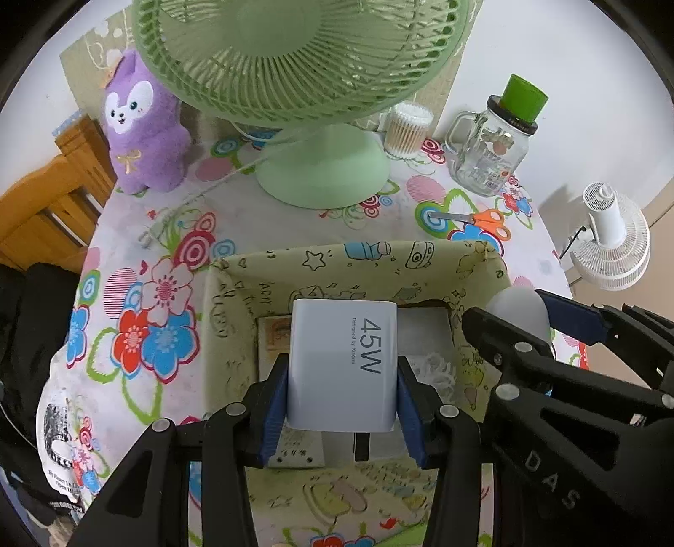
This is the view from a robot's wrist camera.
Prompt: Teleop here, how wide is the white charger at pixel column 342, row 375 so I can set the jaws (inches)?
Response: 1.7 in

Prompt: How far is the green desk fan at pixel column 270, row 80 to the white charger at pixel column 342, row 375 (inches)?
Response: 6.5 in

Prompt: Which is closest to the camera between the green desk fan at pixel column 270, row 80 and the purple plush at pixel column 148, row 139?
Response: The green desk fan

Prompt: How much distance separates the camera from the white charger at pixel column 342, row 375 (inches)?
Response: 3.9 in

